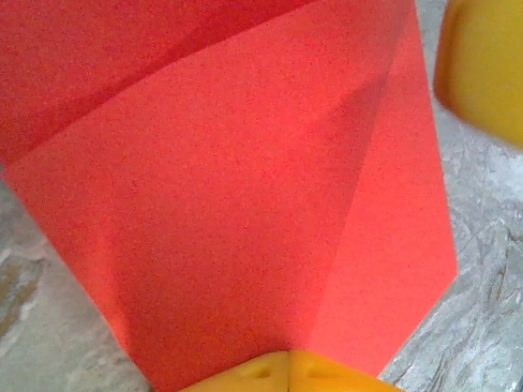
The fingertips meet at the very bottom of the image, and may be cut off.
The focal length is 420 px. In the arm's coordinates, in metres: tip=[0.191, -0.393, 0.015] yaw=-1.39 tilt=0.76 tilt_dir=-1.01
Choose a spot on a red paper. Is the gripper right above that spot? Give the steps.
Red paper: pixel (210, 130)
Going straight down, the gripper lands at: (279, 371)
Error right in the image ≈ -0.018 m
Error up in the image ≈ 0.053 m
Image right, in the arm's axes = (cos(yaw), sin(yaw)) = (cos(-1.39), sin(-1.39)) = (0.180, -0.984)
Image up, in the arm's axes = (-sin(yaw), cos(yaw)) = (0.984, 0.180)
Move = error right × image right + error up × image up = -0.018 × (0.180, -0.984) + 0.053 × (0.984, 0.180) = (0.049, 0.027) m
Target = tip + move = (0.191, -0.393) + (0.049, 0.027) = (0.240, -0.366) m
Distance to move = √(0.049² + 0.027²) = 0.056 m
Lined up (within 0.02 m)? 0.056 ≥ 0.02, so no
